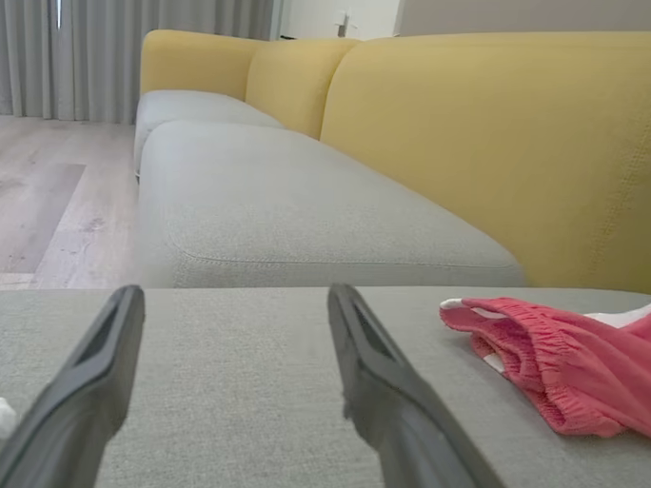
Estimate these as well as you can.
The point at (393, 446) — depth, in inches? Close to 3.1 inches.
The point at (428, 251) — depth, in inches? 27.5 inches from the camera.
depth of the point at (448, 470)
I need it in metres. 0.067 metres from the camera.
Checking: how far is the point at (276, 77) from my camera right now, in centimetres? I'd say 215.8 centimetres.
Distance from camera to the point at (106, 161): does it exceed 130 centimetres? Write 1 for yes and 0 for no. 1
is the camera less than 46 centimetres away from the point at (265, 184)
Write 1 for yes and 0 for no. 0
